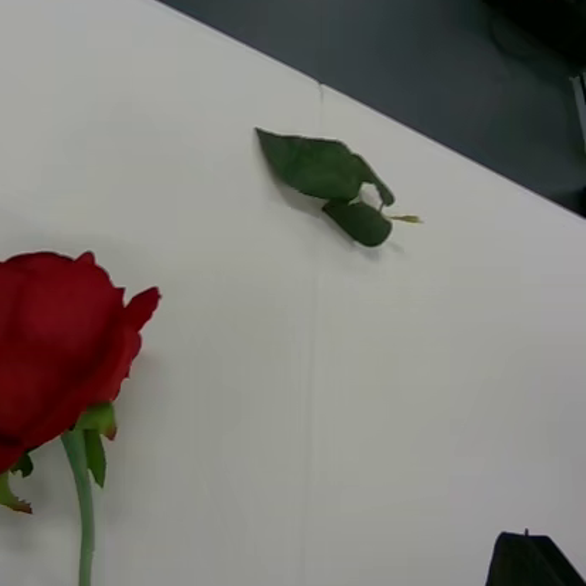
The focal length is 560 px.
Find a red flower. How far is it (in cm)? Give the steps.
Location: (31, 359)
Edge pixels: (38, 446), (48, 253)
Size in pixels = sqrt((48 - 38)**2 + (446 - 253)**2) = 193 px
Physical size ~ 6.7 cm
Depth = focal length * physical size / size in pixels = 560 * 6.7 / 193 = 19.4 cm
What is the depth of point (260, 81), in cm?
36.9
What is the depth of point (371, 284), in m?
0.35
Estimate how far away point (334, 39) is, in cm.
168.1
